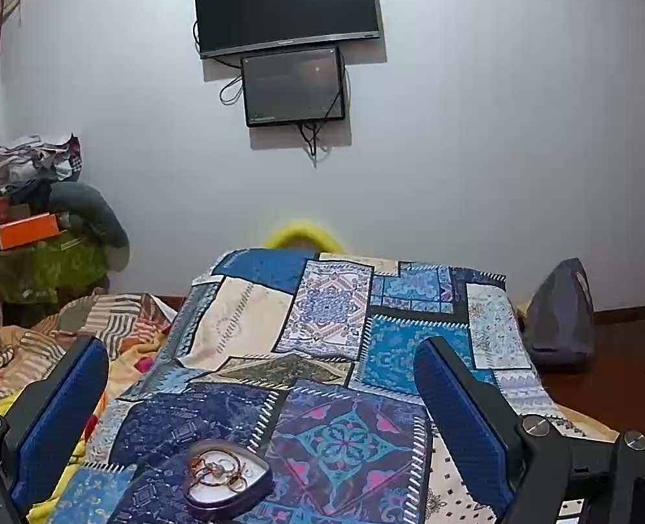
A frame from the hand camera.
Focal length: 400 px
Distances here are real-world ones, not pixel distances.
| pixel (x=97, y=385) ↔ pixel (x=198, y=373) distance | 1.9 feet |
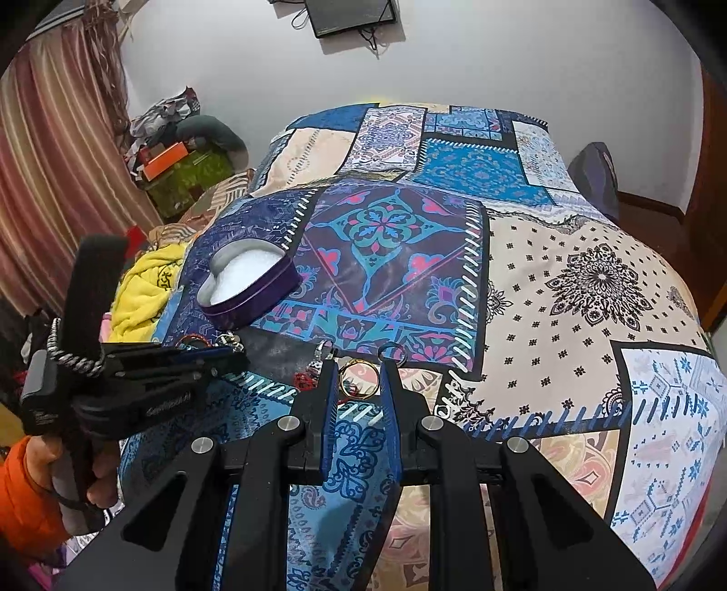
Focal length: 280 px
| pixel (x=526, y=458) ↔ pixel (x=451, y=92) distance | 4.9 feet |
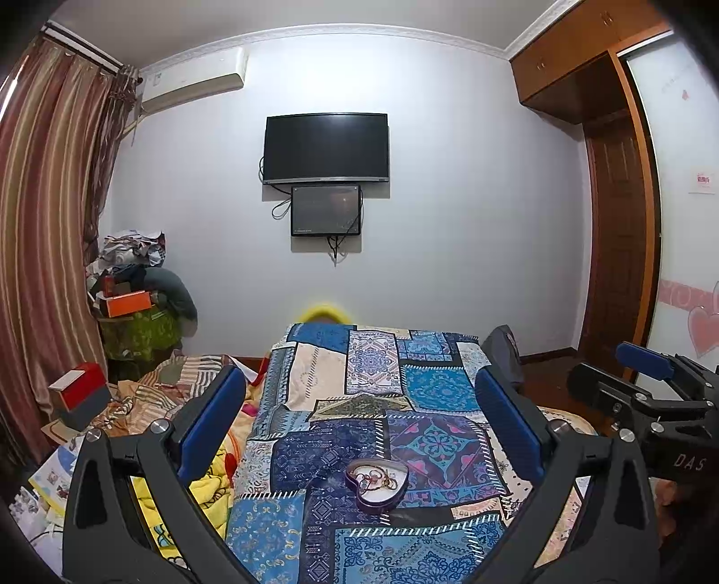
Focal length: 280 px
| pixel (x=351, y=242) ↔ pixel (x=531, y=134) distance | 5.3 feet |
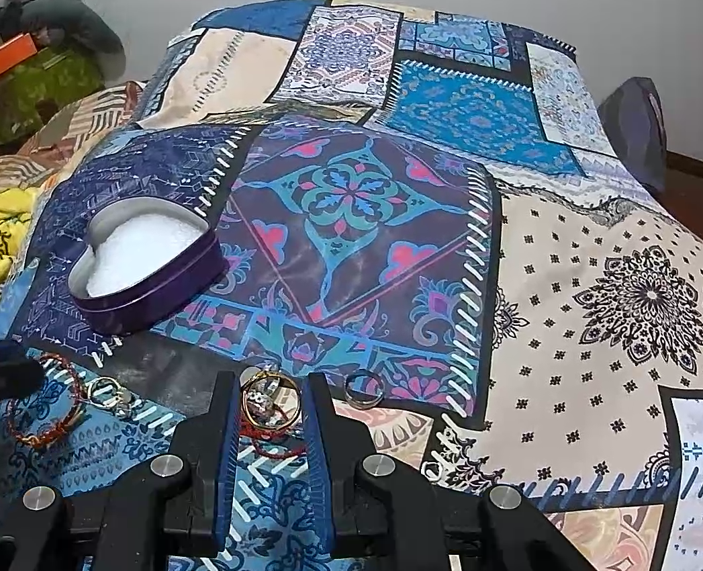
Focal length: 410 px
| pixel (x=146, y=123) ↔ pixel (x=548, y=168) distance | 1.7 feet |
